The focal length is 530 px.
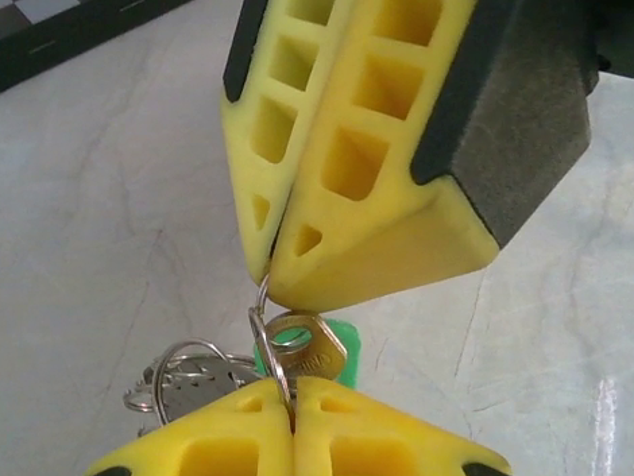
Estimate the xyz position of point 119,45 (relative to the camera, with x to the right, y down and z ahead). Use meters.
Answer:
(-0.165, -0.161, 0.425)

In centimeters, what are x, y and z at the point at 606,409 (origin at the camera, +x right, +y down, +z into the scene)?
(13.6, 8.0, 25.9)

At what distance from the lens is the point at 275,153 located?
9.8 centimetres

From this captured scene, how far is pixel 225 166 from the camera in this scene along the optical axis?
0.347 metres

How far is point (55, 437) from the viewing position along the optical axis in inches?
9.99

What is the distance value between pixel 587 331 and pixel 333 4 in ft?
0.836

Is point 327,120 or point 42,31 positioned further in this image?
point 42,31

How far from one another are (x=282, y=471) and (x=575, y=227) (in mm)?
297

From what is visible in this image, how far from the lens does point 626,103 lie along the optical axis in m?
0.372

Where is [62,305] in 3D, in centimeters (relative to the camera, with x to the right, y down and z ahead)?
(-14.4, 3.8, 29.3)

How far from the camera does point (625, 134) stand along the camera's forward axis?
356 millimetres

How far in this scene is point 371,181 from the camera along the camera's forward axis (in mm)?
89

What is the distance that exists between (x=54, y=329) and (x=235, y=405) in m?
0.243

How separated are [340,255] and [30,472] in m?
0.239

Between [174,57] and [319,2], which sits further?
[174,57]

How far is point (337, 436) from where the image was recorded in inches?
2.89

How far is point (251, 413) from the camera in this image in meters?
0.078

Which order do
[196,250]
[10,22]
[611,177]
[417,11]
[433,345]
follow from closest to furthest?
[417,11] < [433,345] < [196,250] < [611,177] < [10,22]

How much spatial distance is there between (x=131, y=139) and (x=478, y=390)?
272 mm

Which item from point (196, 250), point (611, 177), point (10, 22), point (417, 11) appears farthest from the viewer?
point (10, 22)

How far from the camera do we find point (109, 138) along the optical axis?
0.365 m

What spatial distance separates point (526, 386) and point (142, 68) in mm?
347

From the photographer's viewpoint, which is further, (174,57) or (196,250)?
(174,57)
